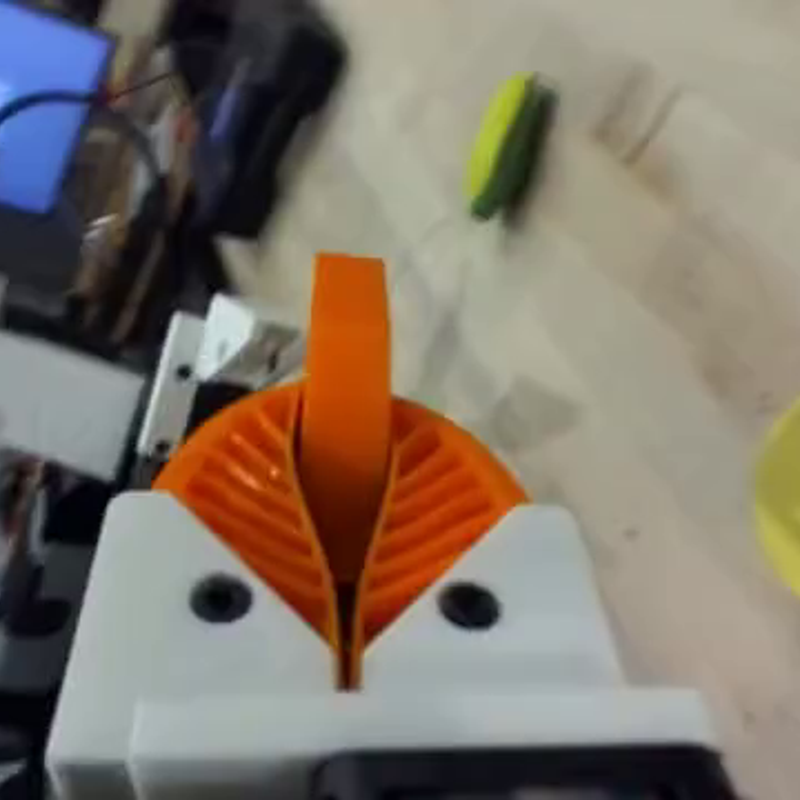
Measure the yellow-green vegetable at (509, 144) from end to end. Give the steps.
Physical span ≈ 9.0 cm
Endpoints: (488, 219), (529, 74)
Apparent span = √((529 - 488)² + (219 - 74)²) = 151 px
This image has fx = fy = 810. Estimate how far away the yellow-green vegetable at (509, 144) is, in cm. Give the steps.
Distance from the camera = focal length · physical span / apparent span = 810 · 9.0 / 151 = 48.3 cm
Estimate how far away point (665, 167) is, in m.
0.405
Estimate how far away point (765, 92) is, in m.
0.364
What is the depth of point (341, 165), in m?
0.738
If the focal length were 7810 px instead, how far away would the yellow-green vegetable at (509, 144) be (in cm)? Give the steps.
Distance from the camera = focal length · physical span / apparent span = 7810 · 9.0 / 151 = 465.5 cm
